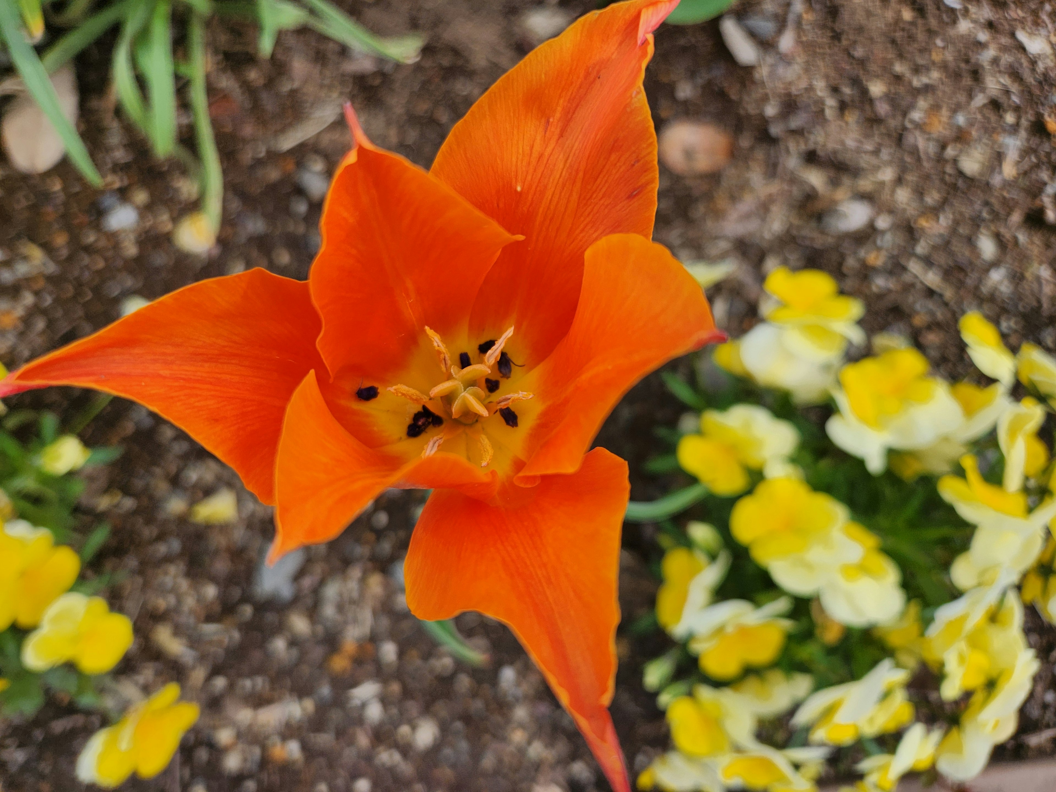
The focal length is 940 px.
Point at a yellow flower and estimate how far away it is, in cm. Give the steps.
Position in the image: (890, 408)
Edges: (825, 427), (949, 390)
Apparent size = sqrt((949 - 825)^2 + (427 - 390)^2) = 129 px
True size: about 3.4 cm
Distance from the camera = focal length * true size / apparent size = 940 * 3.4 / 129 = 24.8 cm
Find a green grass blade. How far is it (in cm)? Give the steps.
Position in the image: (204, 125)
Edges: (191, 13), (214, 232)
Apparent size = sqrt((214 - 191)^2 + (232 - 13)^2) = 220 px
True size: about 6.9 cm
Distance from the camera = focal length * true size / apparent size = 940 * 6.9 / 220 = 29.5 cm
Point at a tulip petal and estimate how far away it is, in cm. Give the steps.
Position in the image: (395, 260)
Edges: (368, 376), (416, 167)
Apparent size = sqrt((416 - 368)^2 + (376 - 167)^2) = 214 px
True size: about 4.1 cm
Distance from the camera = focal length * true size / apparent size = 940 * 4.1 / 214 = 18.0 cm
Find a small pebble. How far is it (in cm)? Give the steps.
Position in the image: (694, 147)
Edges: (659, 146), (732, 150)
Apparent size = sqrt((732 - 659)^2 + (150 - 146)^2) = 73 px
True size: about 2.6 cm
Distance from the camera = focal length * true size / apparent size = 940 * 2.6 / 73 = 33.5 cm
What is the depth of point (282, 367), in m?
0.186
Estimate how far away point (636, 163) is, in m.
0.185
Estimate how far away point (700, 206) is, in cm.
33.6
